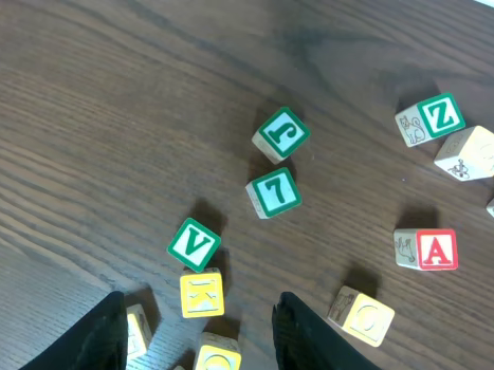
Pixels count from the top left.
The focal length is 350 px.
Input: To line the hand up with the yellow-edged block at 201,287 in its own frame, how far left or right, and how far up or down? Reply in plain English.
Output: In the tool frame, pointing the fingers straight at the yellow-edged block at 201,287 calls for a shift of 0.003 metres to the right and 0.099 metres down.
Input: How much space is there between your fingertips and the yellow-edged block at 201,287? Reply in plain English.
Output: Distance from the claw tips to the yellow-edged block at 201,287 is estimated at 0.157 metres.
